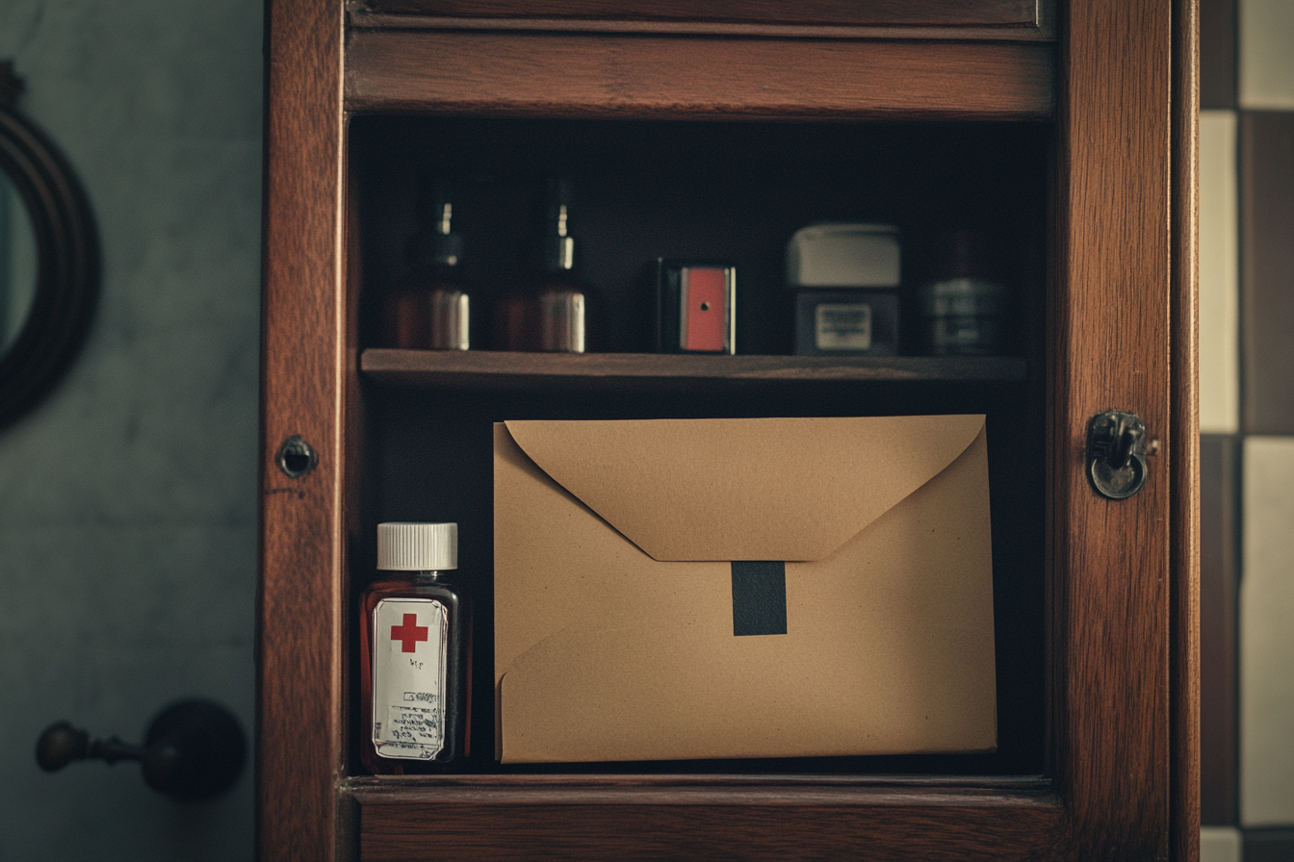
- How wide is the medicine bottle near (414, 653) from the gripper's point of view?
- Roughly 5.1 centimeters
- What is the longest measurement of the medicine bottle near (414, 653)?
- Roughly 11.7 centimeters
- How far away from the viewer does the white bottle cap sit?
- Roughly 48.8 centimeters
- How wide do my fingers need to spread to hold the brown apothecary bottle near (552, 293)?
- Roughly 5.0 centimeters
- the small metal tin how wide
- Roughly 4.1 centimeters
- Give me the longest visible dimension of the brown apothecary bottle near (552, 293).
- Roughly 8.9 centimeters
